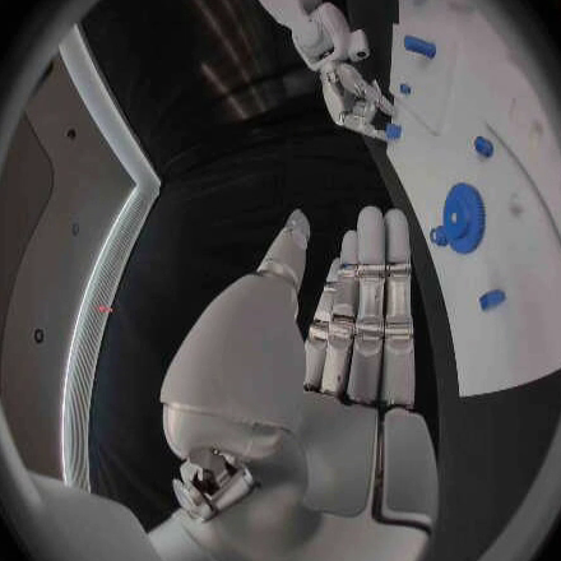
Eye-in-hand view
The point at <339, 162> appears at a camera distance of 91 cm.
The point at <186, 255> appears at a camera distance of 88 cm.
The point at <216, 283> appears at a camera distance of 76 cm.
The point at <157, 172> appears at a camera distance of 120 cm.
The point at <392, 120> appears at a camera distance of 23 cm.
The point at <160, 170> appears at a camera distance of 125 cm.
